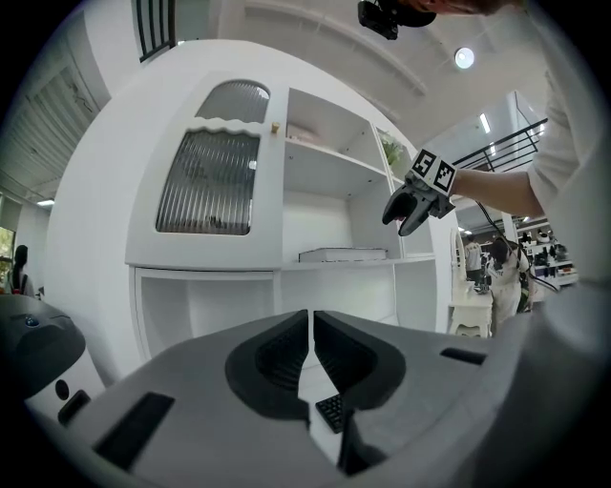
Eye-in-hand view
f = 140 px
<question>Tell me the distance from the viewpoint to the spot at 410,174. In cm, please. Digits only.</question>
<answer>26.7</answer>
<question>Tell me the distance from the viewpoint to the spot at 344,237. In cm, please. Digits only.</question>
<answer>62.8</answer>
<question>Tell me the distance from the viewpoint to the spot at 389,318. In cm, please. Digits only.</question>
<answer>66.5</answer>
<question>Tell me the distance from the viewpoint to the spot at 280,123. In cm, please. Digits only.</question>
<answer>30.9</answer>
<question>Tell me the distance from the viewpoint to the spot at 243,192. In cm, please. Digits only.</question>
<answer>25.5</answer>
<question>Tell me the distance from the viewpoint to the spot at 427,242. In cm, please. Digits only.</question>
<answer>55.9</answer>
